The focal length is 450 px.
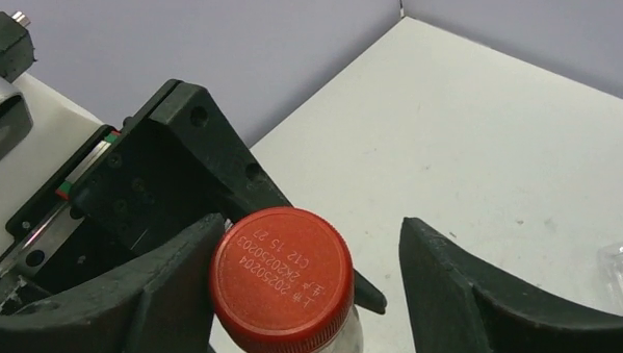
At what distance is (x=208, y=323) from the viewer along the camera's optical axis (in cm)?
13.1

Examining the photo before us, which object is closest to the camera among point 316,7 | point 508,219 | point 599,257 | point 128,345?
point 128,345

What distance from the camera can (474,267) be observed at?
97 millimetres

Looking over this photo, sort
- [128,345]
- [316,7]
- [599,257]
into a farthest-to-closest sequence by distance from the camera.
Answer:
[316,7], [599,257], [128,345]

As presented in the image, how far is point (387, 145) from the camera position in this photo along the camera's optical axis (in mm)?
763

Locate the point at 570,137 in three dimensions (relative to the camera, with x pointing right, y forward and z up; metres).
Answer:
(0.396, 0.676, 0.059)

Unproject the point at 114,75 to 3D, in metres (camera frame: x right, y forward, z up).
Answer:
(-0.272, 0.624, 0.140)

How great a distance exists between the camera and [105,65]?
1.996 ft

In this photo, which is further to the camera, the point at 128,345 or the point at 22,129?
the point at 22,129

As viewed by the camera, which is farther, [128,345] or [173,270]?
[173,270]

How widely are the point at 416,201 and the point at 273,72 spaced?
13.50 inches

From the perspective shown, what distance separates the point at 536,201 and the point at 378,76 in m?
0.378

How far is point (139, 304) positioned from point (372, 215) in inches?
24.57

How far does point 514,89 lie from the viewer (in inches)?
29.99

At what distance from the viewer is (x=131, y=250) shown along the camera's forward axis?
17.6 centimetres

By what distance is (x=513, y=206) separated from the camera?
25.09 inches

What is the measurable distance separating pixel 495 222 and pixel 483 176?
81 mm

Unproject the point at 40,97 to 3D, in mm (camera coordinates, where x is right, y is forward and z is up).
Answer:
(-90, 150, 26)

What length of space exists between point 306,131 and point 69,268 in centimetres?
68.0

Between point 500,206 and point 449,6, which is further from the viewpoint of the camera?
point 449,6

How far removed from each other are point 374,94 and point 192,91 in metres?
0.703

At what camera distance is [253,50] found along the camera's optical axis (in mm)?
757

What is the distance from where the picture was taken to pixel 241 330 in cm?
11.2
